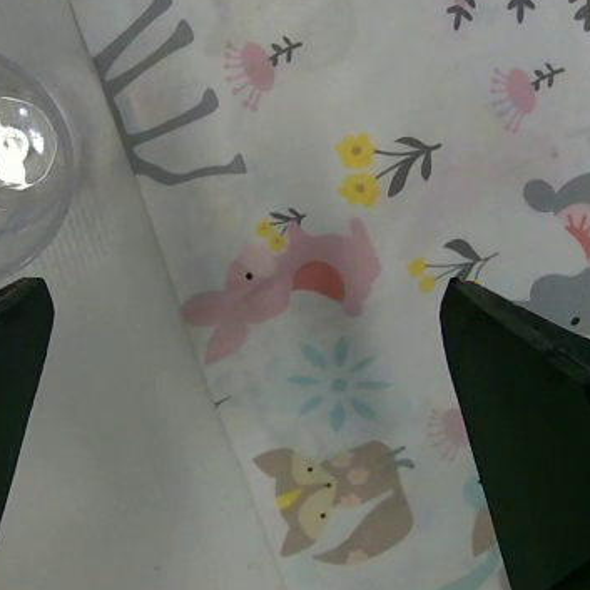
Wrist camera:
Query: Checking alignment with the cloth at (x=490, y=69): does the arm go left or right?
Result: Should be right.
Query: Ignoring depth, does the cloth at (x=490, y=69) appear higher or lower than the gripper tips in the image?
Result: In the image, the cloth at (x=490, y=69) appears higher than the gripper tips.
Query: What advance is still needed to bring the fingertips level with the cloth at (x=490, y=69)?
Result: About 114 mm, forward only.
